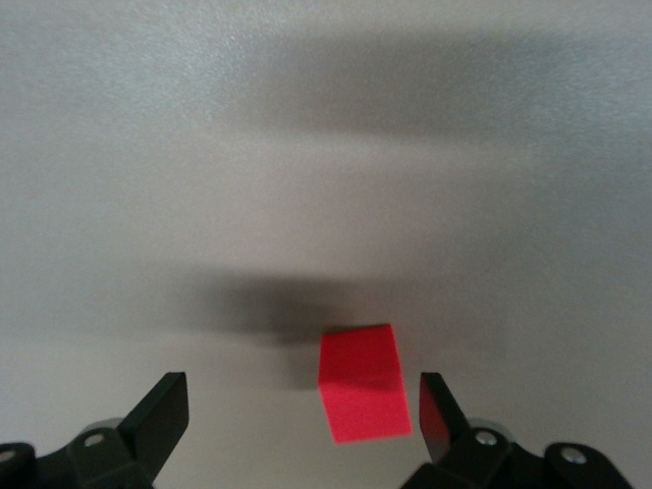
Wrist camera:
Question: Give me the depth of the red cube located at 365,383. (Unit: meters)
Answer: 0.157 meters from the camera.

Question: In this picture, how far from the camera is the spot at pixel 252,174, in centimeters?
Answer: Estimated at 16.3 centimeters.

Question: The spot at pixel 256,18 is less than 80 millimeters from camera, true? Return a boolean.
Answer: False

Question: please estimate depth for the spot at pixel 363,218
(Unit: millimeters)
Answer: Somewhere near 169 millimeters.

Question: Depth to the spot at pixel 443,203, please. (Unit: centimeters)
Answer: The spot at pixel 443,203 sits about 16.4 centimeters away.

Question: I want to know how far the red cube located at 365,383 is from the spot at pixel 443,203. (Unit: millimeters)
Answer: It comes to 80 millimeters.

